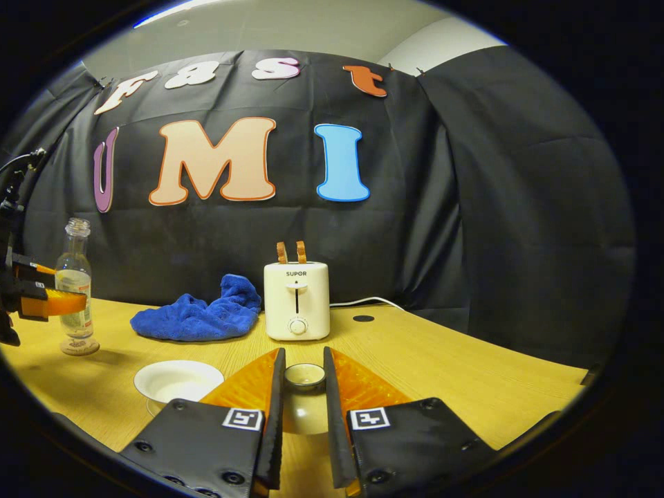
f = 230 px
Which has the larger depth value, the spot at <386, 367> or the spot at <153, 159>? Reply in plain English.

In this photo, of the spot at <386, 367> and the spot at <153, 159>, the more distant one is the spot at <153, 159>.

the depth at the crumpled blue cloth @ <195, 315>? Reply in plain English.

From the lens, the crumpled blue cloth @ <195, 315> is about 39.8 cm away.

depth from camera for the wooden table @ <451, 373>
Reply in plain English.

From the look of it, the wooden table @ <451, 373> is 23.8 cm from the camera.

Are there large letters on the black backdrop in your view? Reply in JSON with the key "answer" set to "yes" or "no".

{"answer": "yes"}

Out of the point @ <303, 377> and the white toaster @ <296, 301>, which is closer in? Reply in plain English.

Between the point @ <303, 377> and the white toaster @ <296, 301>, the one closer to the camera is the point @ <303, 377>.

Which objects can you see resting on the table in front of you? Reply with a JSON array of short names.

["toaster", "blue cloth", "glass bottle", "white bowl", "round container between the gripper fingers"]

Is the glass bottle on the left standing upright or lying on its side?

Standing upright

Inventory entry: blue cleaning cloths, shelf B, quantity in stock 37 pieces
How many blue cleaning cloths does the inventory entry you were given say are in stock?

37 pieces

